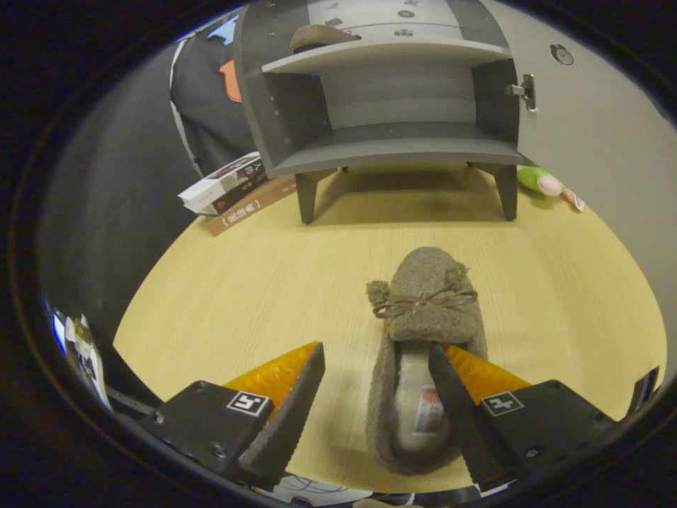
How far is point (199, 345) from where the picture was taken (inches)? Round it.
9 inches
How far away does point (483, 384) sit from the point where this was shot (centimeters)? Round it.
7 centimeters
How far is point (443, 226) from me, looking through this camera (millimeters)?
327 millimeters
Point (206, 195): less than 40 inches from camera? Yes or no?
yes
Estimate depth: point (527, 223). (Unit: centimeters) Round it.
28 centimeters
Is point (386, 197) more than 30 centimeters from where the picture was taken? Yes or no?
yes
